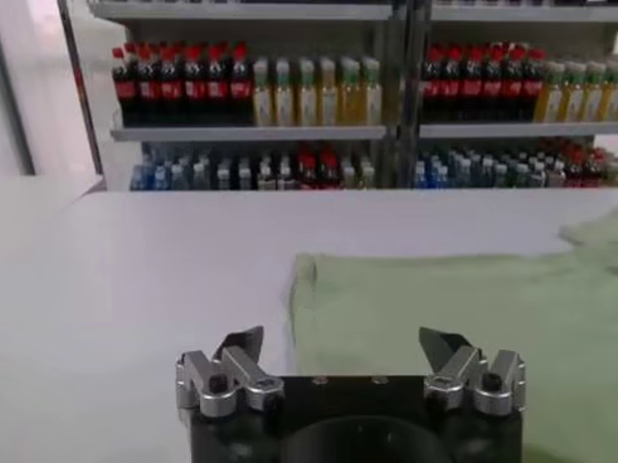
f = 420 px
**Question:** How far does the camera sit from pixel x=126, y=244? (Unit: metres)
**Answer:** 0.466 m

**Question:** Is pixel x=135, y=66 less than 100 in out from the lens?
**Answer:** yes

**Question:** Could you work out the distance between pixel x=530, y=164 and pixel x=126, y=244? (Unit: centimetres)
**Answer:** 150.2 cm

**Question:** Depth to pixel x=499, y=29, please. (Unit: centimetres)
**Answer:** 157.4 cm

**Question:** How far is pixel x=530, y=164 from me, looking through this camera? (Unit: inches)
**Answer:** 60.1 in

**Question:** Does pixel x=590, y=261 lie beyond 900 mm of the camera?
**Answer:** no

